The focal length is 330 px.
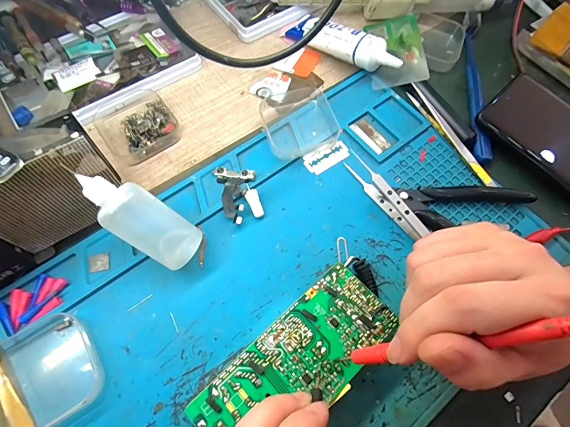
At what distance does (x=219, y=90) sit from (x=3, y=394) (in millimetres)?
291

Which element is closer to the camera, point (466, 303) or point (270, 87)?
point (466, 303)

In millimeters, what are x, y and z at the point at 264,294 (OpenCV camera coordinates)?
(-16, 60, 246)

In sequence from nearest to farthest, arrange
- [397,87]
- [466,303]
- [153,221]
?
[466,303] → [153,221] → [397,87]

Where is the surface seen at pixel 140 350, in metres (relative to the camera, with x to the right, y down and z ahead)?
(-0.100, 0.095, 0.228)

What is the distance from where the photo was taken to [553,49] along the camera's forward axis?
321mm

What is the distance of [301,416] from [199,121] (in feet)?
0.848

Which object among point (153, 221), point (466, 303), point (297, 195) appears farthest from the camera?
point (297, 195)

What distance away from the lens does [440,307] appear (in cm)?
14.6

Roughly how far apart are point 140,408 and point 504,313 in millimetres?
217

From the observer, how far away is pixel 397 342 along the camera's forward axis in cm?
16.2

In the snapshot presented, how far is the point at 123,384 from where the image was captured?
8.62 inches

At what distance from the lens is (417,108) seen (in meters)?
0.316

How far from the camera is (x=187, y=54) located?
0.348 m

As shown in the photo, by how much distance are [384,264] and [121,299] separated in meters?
0.200

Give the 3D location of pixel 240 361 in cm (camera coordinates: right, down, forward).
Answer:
(-2.8, 9.2, 20.6)

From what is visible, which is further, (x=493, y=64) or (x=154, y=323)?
(x=493, y=64)

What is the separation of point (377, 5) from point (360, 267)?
0.279m

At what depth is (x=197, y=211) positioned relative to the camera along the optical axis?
268 mm

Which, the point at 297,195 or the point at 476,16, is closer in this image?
the point at 297,195

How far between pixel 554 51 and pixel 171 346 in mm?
434

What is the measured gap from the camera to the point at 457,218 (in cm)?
27.6

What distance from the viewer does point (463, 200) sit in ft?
0.920
